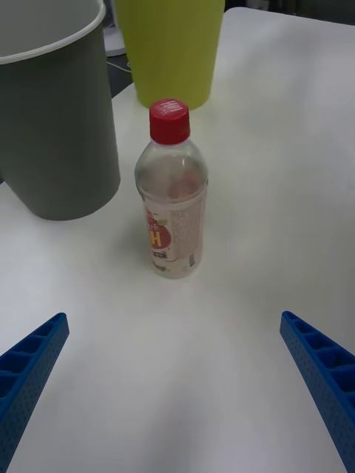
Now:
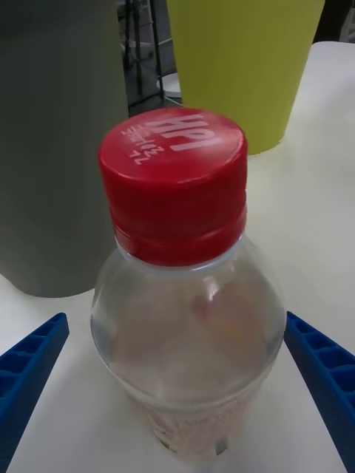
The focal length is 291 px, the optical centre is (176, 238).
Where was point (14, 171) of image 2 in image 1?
[62, 129]
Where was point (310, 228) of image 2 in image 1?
[231, 156]
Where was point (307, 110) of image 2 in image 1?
[225, 72]
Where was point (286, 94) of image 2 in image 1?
[208, 63]
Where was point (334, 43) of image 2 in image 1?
[243, 8]
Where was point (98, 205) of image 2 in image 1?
[102, 149]
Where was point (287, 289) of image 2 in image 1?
[220, 192]
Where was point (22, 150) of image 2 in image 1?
[67, 116]
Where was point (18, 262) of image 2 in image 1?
[53, 193]
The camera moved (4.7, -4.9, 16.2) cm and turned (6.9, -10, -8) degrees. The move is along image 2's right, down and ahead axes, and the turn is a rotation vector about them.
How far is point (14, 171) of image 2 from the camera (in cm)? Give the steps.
In image 1: (62, 129)
Lens distortion: small
Without the rotation = (62, 129) rotated by (-6.9, 10, 8) degrees = (133, 161)
Disparity in x = 133 - 14 = 119 px
Pixels from centre = 133 - 176 = -43 px
Depth = (focal length × move right - pixels from centre × move ahead) / disparity = (291 × 4.7 - (-43) × 16.2) / 119 = (1367.7 - (-696.6)) / 119 = 2064.3 / 119 = 17.3 cm
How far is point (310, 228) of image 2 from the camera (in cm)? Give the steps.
In image 1: (231, 156)
Lens distortion: small
Without the rotation = (231, 156) rotated by (-6.9, 10, 8) degrees = (293, 202)
Disparity in y = 202 - 228 = -26 px
Pixels from centre = 202 - 238 = -36 px
Depth = (focal length × move down - pixels from centre × move ahead) / disparity = (291 × (-4.9) - (-36) × 16.2) / (-26) = (-1425.9 - (-583.2)) / (-26) = -842.7 / (-26) = 32.4 cm
